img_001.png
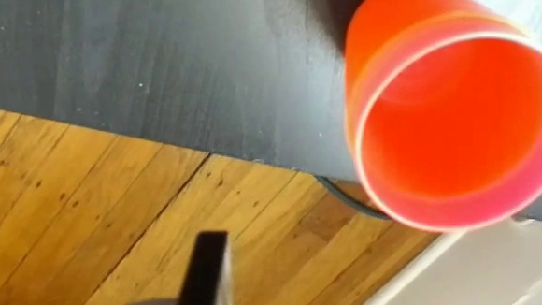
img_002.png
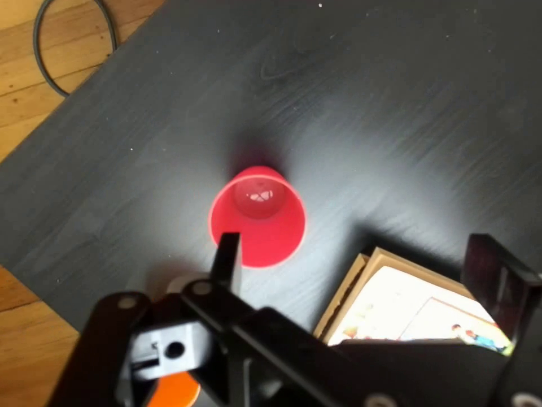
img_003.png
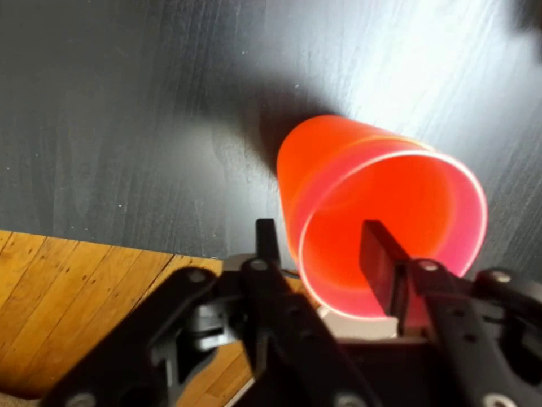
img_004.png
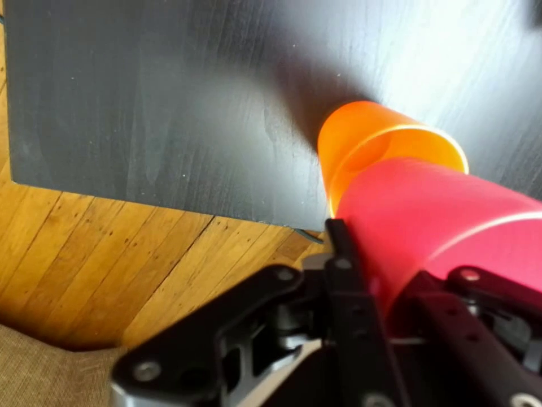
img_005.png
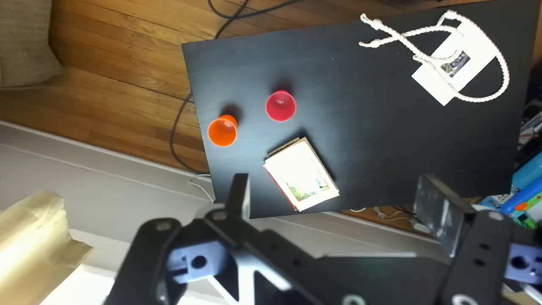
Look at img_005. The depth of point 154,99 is 1331 mm.
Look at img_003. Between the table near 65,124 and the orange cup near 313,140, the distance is 138 mm.
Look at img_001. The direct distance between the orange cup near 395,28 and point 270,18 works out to 87 mm.
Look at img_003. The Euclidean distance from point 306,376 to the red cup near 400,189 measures 164 mm.
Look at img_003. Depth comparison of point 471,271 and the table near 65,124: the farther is point 471,271.
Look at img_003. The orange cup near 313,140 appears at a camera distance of 202 mm.
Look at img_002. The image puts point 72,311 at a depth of 430 mm.
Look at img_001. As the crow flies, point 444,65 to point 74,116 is 177 mm.
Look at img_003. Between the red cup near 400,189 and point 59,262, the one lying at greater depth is point 59,262.
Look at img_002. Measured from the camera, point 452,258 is 424 mm away.
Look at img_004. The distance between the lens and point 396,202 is 142 mm.
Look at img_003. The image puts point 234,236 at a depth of 272 mm.
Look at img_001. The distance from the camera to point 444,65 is 311 mm.
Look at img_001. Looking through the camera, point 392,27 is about 247 mm away.
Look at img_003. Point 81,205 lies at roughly 243 mm from the camera.
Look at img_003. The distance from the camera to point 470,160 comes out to 280 mm.
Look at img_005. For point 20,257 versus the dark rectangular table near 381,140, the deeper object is the dark rectangular table near 381,140.
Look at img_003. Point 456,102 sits 261 mm from the camera.
